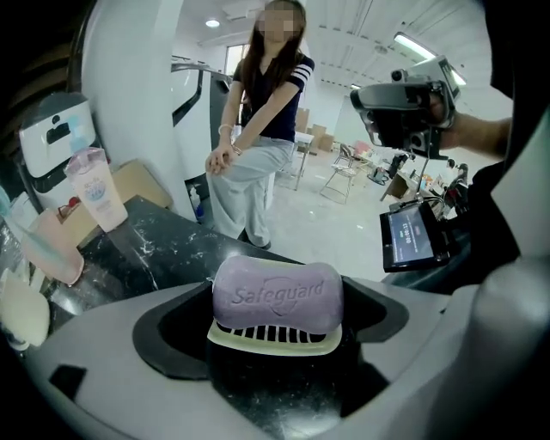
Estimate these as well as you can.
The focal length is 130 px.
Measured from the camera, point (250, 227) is 1042 millimetres away.
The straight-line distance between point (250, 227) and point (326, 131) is 5727 millimetres.
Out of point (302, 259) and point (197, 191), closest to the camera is point (197, 191).
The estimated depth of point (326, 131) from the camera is 4673 millimetres.
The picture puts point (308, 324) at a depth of 76 millimetres.
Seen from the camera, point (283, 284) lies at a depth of 88 millimetres.
